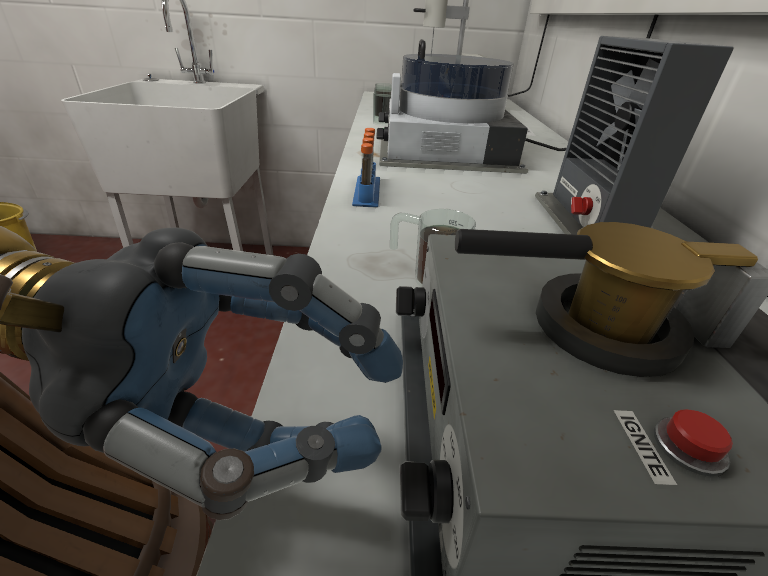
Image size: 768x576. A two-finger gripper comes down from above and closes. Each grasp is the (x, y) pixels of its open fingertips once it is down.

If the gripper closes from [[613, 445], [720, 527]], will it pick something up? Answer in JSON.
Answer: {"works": false, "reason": "misses"}

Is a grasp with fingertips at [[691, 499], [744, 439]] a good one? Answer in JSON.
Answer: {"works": false, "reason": "slips"}

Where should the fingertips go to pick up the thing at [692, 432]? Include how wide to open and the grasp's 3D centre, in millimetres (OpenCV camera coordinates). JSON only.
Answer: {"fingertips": [[643, 414], [746, 482]], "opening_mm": 49, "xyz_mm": [160, 82, 210]}

